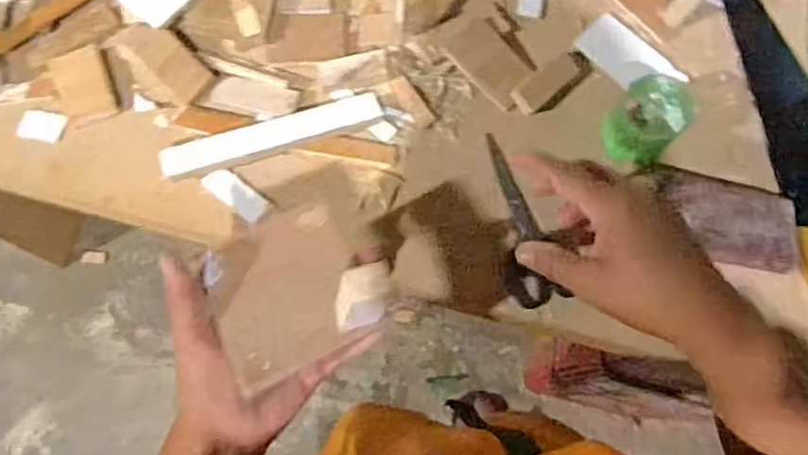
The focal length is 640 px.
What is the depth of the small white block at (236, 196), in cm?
57.9
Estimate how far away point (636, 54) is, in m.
0.62
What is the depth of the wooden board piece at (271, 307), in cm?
43.9
